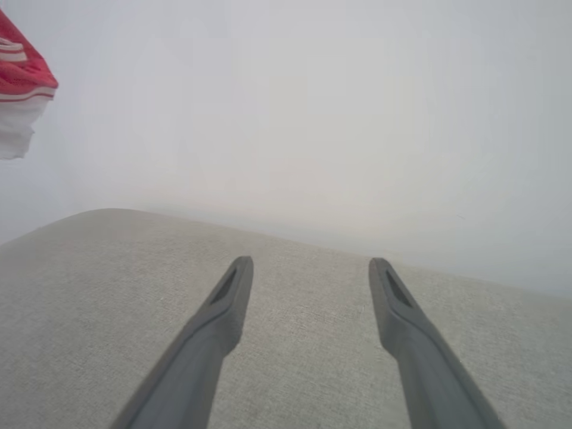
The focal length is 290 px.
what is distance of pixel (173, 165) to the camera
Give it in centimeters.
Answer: 65.1
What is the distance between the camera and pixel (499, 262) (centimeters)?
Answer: 46.2
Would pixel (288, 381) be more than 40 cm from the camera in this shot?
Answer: No
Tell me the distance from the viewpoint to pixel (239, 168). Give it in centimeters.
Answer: 58.8
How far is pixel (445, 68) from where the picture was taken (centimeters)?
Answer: 38.4
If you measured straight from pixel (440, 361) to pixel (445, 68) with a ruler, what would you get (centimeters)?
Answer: 43.5
